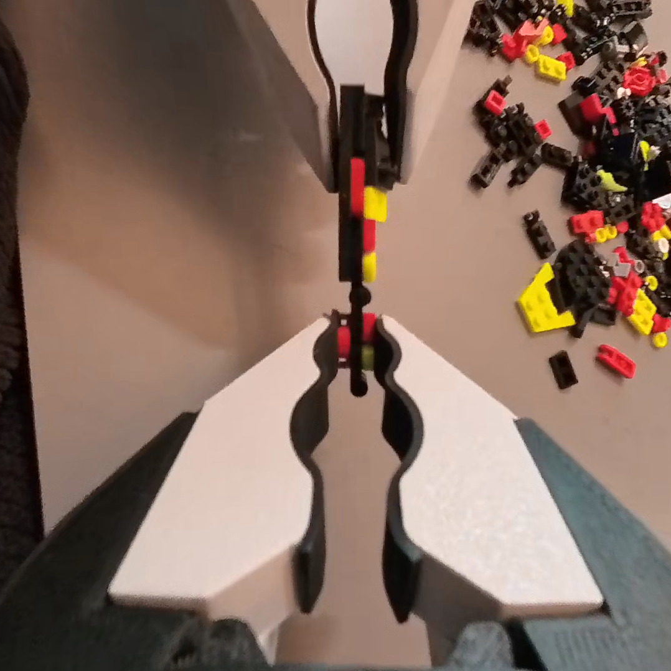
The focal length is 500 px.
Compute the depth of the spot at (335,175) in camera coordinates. about 5.5 in
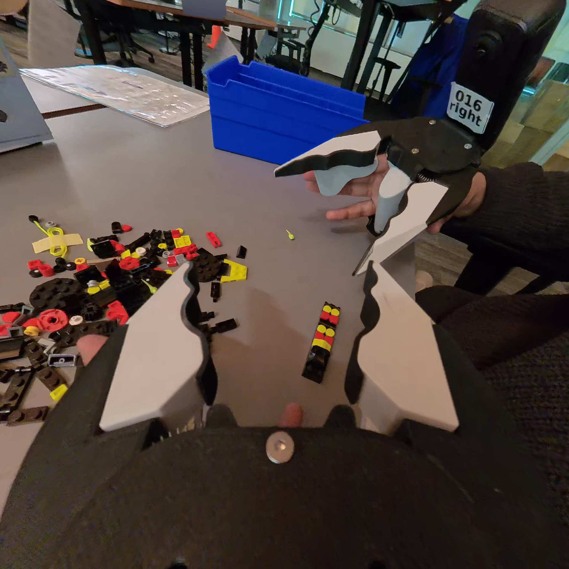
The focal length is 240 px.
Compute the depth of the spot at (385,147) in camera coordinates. about 9.0 in
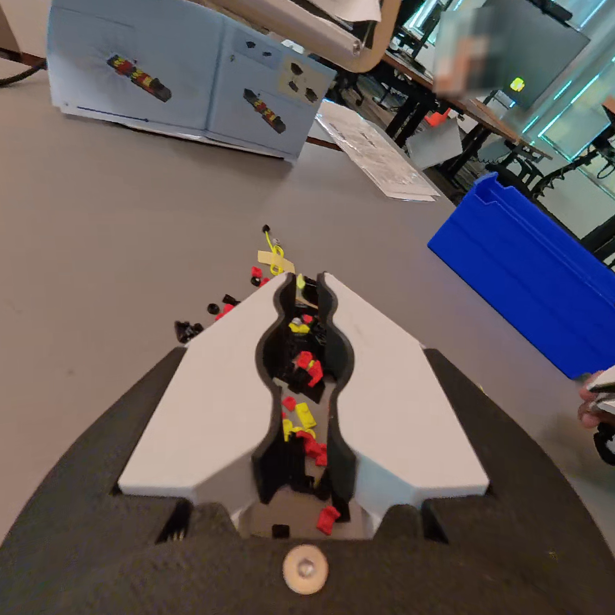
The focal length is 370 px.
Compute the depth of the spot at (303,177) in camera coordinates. about 18.4 in
